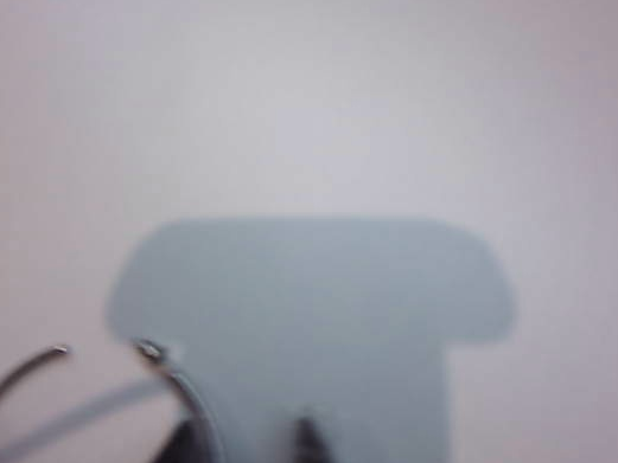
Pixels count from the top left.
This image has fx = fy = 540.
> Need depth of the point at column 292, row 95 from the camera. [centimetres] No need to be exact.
11 centimetres, roughly.
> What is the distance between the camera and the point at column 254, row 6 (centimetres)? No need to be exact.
Estimated at 12 centimetres.
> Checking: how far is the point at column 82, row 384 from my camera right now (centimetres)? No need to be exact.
Maybe 10 centimetres.
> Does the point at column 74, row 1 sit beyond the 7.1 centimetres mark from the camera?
Yep.
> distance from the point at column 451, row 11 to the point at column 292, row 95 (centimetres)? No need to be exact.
approx 4 centimetres
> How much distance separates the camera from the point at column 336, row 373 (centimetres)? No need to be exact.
It's 10 centimetres away.
